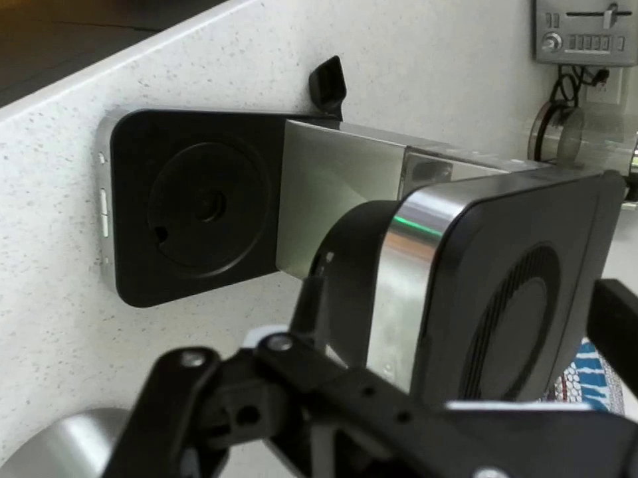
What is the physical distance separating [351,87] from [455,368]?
1.470ft

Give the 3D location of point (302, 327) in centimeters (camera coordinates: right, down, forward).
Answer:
(-0.4, 2.3, 12.5)

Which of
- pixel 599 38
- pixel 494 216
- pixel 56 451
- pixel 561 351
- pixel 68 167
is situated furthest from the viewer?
pixel 599 38

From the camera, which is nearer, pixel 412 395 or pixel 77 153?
pixel 412 395

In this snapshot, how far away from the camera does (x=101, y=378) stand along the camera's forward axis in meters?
0.475

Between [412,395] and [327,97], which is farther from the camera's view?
[327,97]

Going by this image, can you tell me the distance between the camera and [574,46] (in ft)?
2.728

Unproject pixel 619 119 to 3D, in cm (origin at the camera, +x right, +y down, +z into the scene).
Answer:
(63.1, -25.3, 97.1)

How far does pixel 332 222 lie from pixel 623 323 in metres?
0.348

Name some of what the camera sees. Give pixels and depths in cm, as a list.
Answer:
- lid [520,306]: 25.5 cm

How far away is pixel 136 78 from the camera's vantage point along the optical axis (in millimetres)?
417

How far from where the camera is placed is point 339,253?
0.931 ft

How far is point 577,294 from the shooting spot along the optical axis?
33.0 centimetres

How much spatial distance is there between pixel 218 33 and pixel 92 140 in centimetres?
14.7

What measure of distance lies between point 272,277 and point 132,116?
0.262 metres

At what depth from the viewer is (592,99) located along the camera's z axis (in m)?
1.151

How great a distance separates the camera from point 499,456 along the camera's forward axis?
7.8 centimetres

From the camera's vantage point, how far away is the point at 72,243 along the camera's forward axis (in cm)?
42.0
